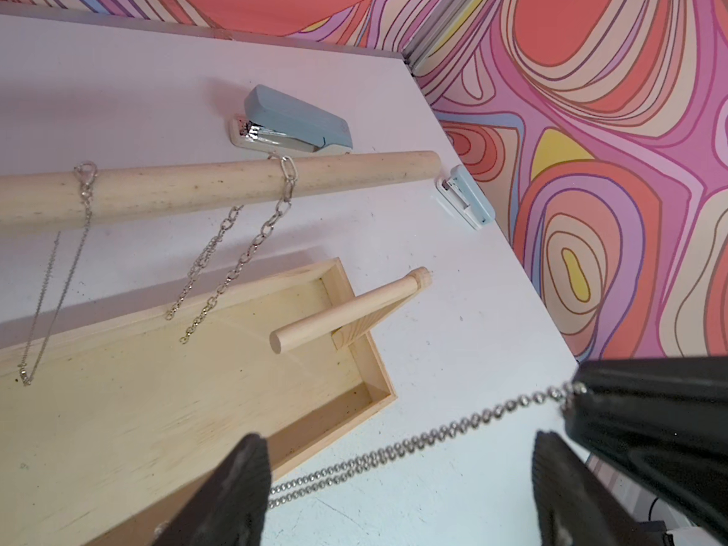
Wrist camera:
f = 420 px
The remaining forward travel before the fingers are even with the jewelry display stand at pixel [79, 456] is 5.0 inches.
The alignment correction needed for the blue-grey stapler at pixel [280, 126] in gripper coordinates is 5.3 inches to the left and 1.7 inches down.
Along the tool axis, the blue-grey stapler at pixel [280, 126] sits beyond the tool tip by 16.5 inches.
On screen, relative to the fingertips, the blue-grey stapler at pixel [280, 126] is higher.
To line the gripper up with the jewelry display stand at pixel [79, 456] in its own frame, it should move 8.6 inches to the left and 7.0 inches down.
